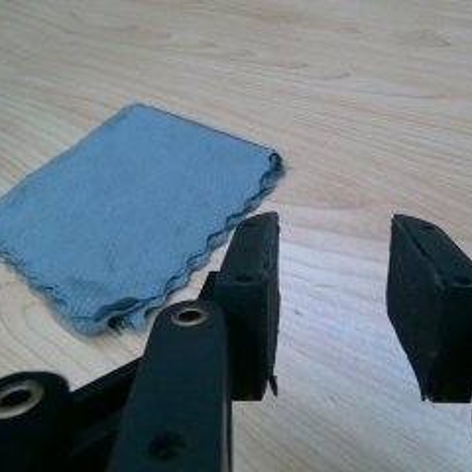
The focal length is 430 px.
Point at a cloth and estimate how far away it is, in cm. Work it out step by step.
Position in the image: (117, 219)
Opposite edges: (41, 289), (200, 126)
Span in the image = √((200 − 41)² + (289 − 126)²) = 228 px
True span ≈ 12.6 cm
Distance = focal length × true span / span in the image = 430 × 12.6 / 228 = 23.8 cm
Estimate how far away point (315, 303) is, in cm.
17.4
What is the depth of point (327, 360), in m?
0.158
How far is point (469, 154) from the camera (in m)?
0.222
